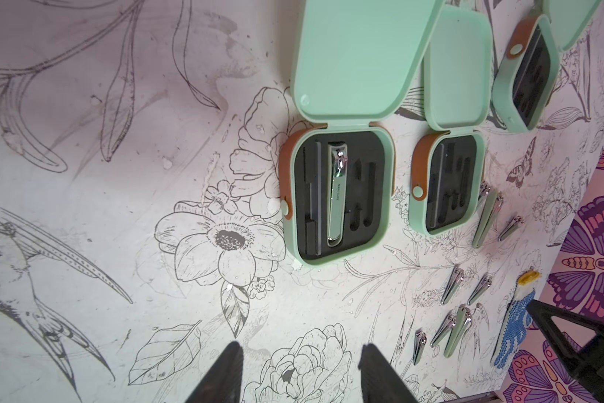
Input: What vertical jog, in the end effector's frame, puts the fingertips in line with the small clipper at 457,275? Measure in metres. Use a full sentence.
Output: In the gripper's frame, the vertical correction needed to align with the small clipper at 457,275 is 0.151 m down.
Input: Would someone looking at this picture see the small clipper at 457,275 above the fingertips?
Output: Yes.
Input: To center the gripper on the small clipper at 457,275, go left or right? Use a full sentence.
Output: Aligning the TCP with the small clipper at 457,275 requires a shift to the right.
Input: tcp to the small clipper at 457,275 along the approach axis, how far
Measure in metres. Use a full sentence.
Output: In the pointing direction, the distance still to close between the jaws and the small clipper at 457,275 is 0.230 m.
